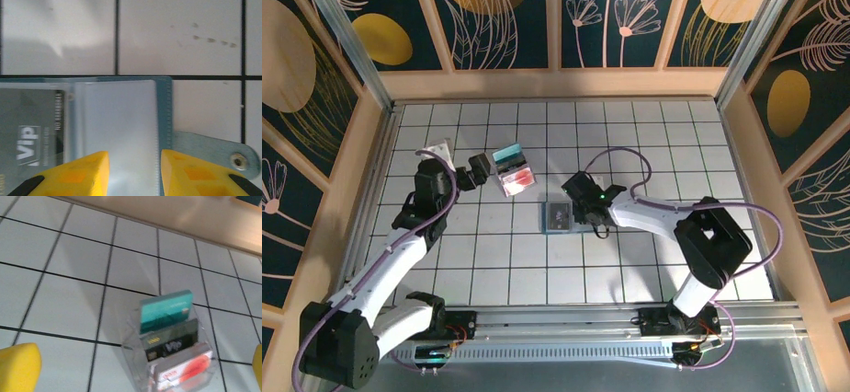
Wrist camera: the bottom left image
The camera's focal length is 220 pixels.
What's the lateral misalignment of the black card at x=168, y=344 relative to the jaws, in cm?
3.1 cm to the right

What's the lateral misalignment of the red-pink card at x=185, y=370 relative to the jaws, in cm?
5.1 cm to the right

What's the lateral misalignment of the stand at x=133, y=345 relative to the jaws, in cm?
1.5 cm to the left

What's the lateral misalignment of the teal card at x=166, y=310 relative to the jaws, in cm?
2.9 cm to the right

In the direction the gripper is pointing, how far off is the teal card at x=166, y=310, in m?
0.173 m

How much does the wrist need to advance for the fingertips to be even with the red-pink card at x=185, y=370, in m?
0.120 m

